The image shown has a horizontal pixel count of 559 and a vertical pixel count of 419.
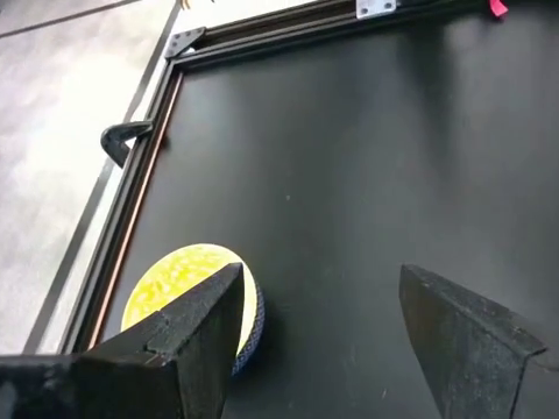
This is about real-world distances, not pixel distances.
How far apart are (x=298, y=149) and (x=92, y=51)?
9.183ft

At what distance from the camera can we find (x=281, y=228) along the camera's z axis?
1.247 feet

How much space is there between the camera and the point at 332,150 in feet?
1.346

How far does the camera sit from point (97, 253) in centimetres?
42.5

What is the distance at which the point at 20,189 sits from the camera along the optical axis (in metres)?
2.091

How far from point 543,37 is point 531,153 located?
0.157 m

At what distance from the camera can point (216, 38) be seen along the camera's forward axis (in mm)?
590

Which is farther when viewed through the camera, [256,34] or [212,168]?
[256,34]

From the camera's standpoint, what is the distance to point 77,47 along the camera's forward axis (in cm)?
277.8

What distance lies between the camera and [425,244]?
1.060ft

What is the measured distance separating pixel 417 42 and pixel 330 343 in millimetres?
368

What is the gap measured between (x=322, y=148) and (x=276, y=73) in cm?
15.6

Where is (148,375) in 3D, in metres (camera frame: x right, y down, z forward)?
(-0.017, 0.022, 0.050)

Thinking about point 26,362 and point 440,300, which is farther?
point 440,300

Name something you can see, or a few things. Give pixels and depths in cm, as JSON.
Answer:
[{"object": "yellow bowl", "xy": [171, 275], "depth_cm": 34.4}]

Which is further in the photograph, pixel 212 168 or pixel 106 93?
pixel 106 93

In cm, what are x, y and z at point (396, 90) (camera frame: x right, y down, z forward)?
(13.3, -13.5, 42.5)

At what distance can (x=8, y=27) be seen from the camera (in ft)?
11.183
